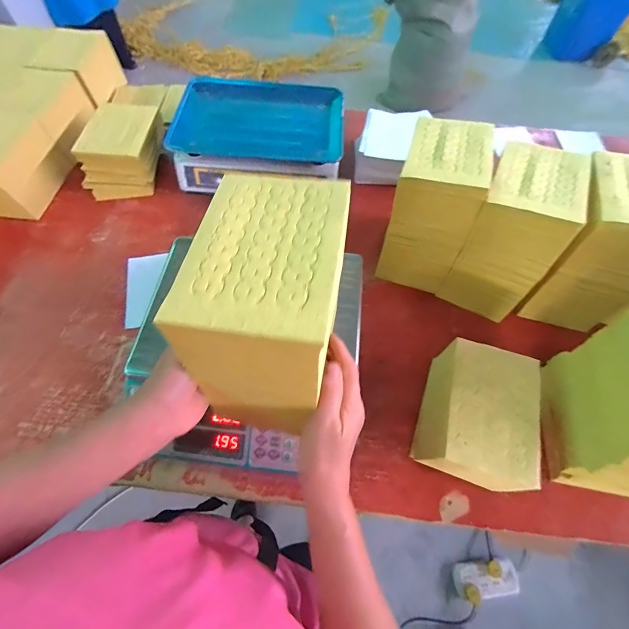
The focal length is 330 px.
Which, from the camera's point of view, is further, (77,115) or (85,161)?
(77,115)

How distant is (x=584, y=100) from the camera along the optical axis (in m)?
2.065

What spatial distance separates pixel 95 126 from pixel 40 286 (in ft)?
1.055

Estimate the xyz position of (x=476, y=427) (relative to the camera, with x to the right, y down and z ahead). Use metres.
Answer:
(0.195, 0.136, 0.403)

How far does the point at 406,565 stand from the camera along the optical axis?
1.156m

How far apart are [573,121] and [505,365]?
231.2 cm

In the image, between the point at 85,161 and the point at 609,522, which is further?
the point at 85,161

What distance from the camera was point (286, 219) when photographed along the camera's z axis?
0.280 m

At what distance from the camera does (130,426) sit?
296 millimetres

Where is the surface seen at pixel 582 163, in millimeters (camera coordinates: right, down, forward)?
(375, -210, 468)

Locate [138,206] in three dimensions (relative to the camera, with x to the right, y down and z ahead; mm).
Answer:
(-363, -221, 689)

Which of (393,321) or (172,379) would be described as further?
(393,321)

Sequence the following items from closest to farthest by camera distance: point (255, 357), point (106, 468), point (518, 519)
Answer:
1. point (255, 357)
2. point (106, 468)
3. point (518, 519)

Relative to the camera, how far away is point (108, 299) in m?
0.584

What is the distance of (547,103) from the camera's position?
2.079 m

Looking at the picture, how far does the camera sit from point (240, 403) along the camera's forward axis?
342mm

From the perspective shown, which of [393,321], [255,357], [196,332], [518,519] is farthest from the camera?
[393,321]

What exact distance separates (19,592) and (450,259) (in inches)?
22.59

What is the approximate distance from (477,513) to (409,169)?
473mm

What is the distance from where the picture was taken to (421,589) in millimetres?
1108

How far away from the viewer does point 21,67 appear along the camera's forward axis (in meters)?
0.707

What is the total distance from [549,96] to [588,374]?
250.6 cm

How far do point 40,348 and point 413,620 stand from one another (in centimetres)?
133.0
